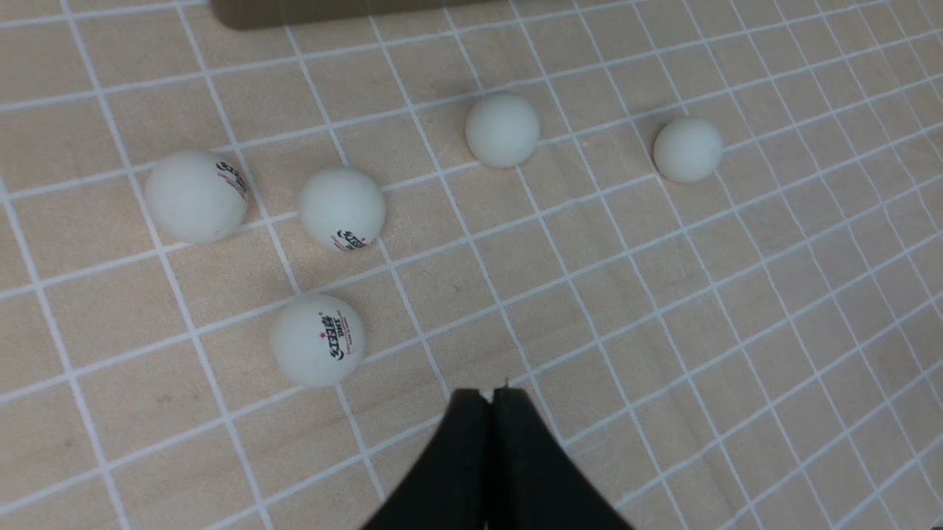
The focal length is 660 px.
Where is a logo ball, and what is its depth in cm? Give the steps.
Location: (316, 339)
Endpoints: (270, 340), (365, 340)
Size in pixels = 365 − 270 = 95 px
Actual size ≈ 3.9 cm
Depth = focal length × actual size / size in pixels = 660 × 3.9 / 95 = 27.1 cm
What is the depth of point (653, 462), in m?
0.368
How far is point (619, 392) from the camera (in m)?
0.372
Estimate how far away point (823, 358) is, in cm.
44.6
